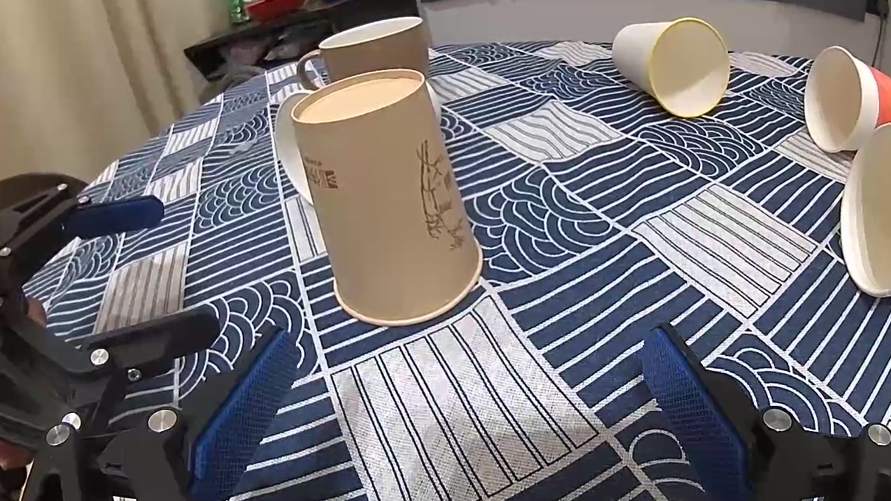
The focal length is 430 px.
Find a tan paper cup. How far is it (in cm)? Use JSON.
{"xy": [404, 252], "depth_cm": 15.6}
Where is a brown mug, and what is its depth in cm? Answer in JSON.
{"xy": [393, 41], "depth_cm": 33.7}
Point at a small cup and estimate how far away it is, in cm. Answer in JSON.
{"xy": [676, 60], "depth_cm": 26.8}
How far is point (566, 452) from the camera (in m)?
0.115
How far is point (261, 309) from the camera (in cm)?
18.7
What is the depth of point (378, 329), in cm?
17.0
